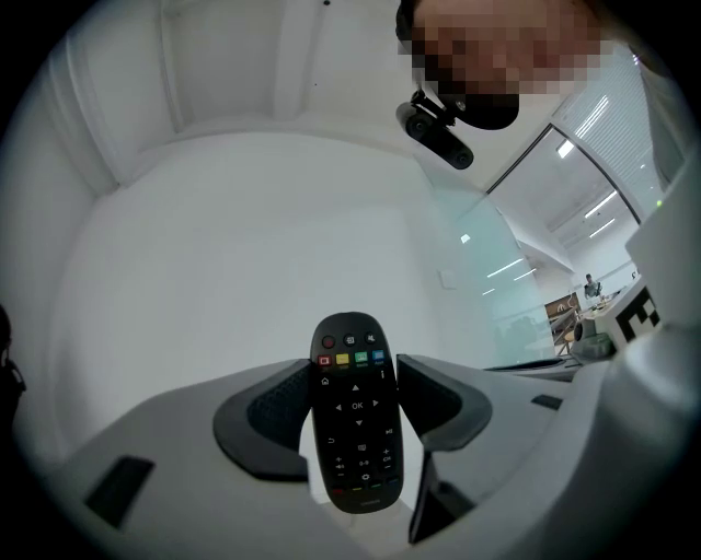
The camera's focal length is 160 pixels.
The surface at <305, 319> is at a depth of 46.8 centimeters.
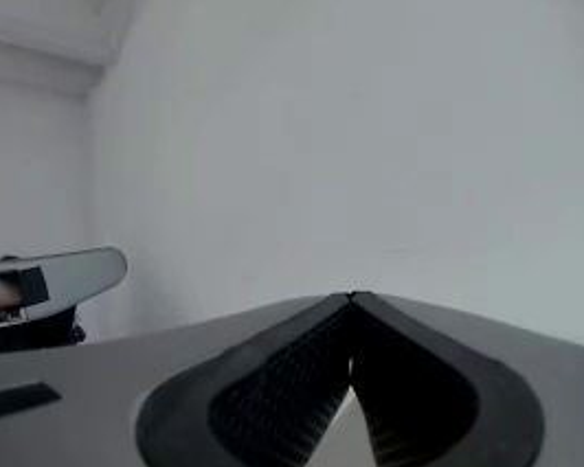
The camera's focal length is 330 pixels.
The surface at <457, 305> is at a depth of 58.5 centimeters.
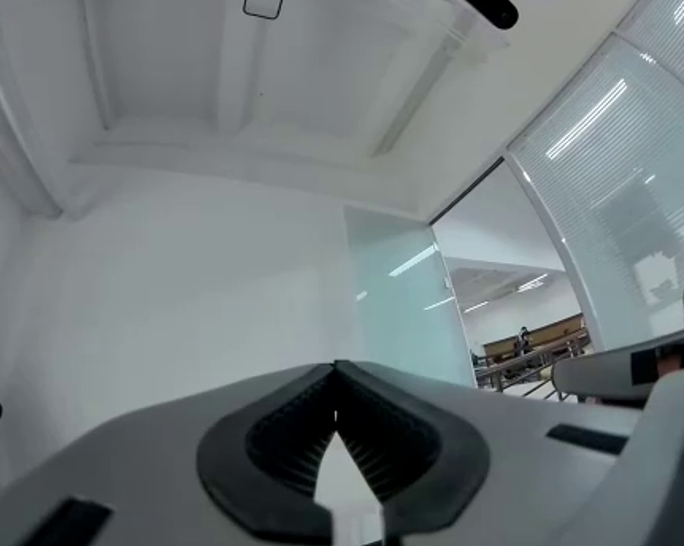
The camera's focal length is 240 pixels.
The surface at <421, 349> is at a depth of 162.3 centimeters.
